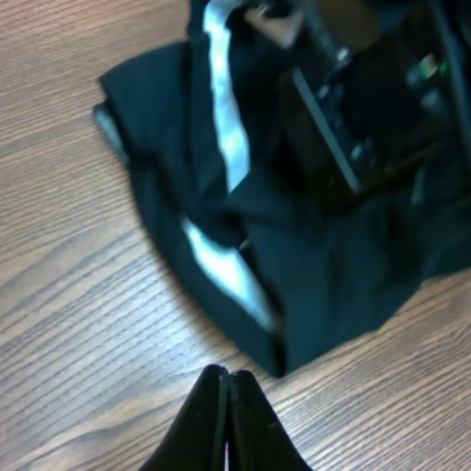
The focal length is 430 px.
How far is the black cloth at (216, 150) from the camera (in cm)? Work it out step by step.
Actual size ≈ 28.2 cm
Edge pixels: (110, 71), (411, 295)
Apparent size = √((411 − 110)² + (295 − 71)²) = 375 px
Depth = focal length × actual size ÷ apparent size = 430 × 28.2 ÷ 375 = 32.3 cm
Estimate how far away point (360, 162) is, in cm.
19.9
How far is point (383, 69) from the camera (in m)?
0.187
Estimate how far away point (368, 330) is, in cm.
30.5
